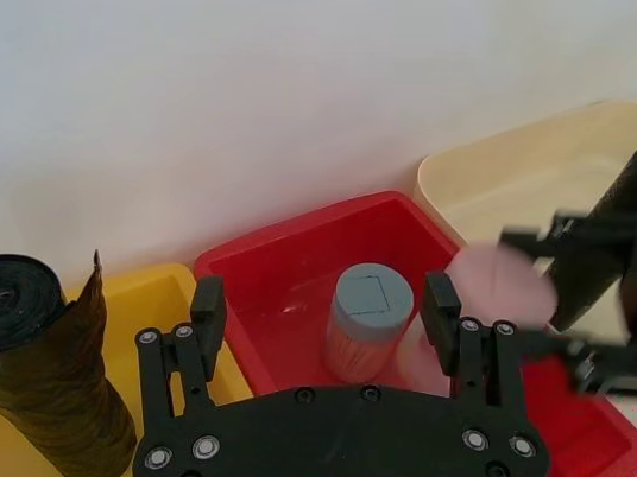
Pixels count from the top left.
Ranking point column 79, row 239 and point column 207, row 347 by depth, the farther comes out as point column 79, row 239.
Point column 139, row 67 appears at a camera distance of 9.1 in.
In the comparison between point column 120, row 212 and point column 244, row 267, the closer to the camera is point column 120, row 212.
Point column 327, row 113 is at a depth of 12.6 in.
The distance between the lens and point column 319, row 167 is 13.9 in.
